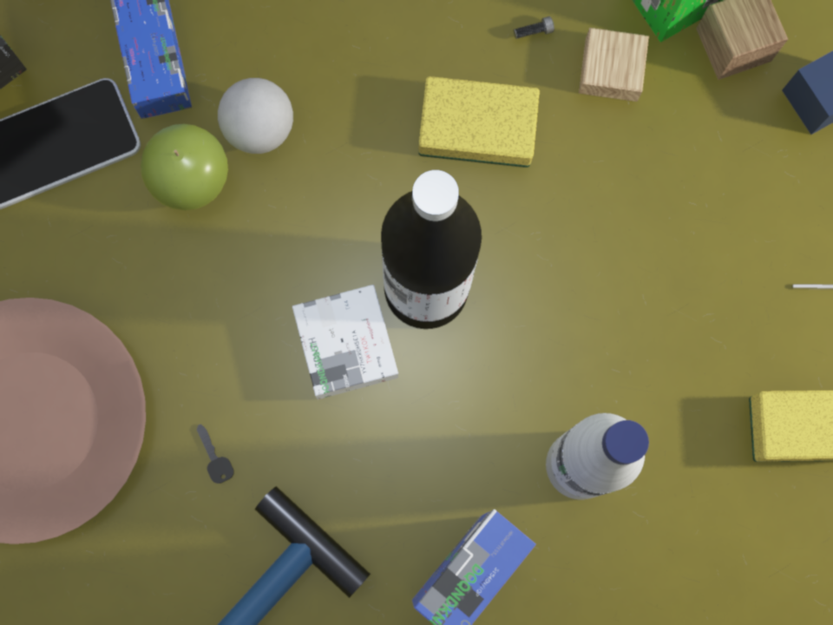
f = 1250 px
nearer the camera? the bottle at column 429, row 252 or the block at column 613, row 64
bottle
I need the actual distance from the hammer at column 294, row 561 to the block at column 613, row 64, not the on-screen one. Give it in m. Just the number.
0.524
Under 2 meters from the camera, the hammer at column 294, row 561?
yes
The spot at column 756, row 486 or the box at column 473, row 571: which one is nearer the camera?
box at column 473, row 571
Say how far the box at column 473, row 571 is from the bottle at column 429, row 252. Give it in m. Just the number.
0.235
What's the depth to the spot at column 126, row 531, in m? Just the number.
1.077
